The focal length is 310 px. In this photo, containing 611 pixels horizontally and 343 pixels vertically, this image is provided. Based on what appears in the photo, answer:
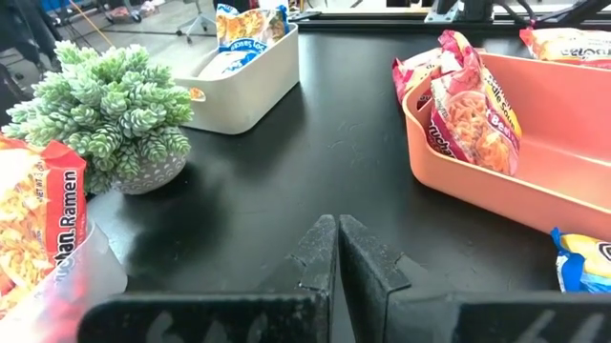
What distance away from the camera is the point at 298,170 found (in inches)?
13.23

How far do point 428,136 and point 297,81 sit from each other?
0.275m

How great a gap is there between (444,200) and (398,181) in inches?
1.80

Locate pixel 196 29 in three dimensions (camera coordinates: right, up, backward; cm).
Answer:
(-133.5, 173.5, -366.2)

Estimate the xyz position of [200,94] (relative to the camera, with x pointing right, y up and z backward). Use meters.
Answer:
(-0.126, 0.094, -0.364)

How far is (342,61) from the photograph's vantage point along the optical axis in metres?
0.532

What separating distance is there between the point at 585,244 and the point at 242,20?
46.6cm

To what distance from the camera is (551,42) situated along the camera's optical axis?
0.394 meters

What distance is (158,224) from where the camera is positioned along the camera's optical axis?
30.5 centimetres

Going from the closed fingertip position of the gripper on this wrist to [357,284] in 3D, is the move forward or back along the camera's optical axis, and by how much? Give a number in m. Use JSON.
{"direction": "back", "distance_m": 0.032}

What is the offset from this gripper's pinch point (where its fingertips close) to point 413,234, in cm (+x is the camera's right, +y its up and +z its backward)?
(7.8, -3.1, -14.7)

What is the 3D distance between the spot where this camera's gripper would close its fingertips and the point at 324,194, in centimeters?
19.4

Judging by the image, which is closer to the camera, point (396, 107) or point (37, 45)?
point (396, 107)

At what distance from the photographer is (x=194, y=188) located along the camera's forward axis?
1.107ft

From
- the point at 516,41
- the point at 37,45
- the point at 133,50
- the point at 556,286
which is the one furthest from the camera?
the point at 37,45

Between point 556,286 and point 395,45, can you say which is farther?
point 395,45

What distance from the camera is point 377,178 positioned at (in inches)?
12.23

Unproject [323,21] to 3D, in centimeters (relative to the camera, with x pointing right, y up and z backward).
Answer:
(3.3, 33.3, -67.0)

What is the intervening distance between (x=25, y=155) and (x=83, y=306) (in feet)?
0.358

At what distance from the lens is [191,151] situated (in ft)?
1.285

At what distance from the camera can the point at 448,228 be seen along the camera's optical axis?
256mm

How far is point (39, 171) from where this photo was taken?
192mm

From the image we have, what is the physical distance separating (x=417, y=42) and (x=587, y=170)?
0.361 meters

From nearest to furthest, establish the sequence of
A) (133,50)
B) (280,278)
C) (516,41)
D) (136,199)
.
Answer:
(280,278) < (133,50) < (136,199) < (516,41)

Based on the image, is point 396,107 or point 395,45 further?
point 395,45

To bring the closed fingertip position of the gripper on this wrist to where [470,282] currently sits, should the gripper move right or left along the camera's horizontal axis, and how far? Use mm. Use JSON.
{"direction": "right", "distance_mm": 106}

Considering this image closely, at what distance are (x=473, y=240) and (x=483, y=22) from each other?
473mm
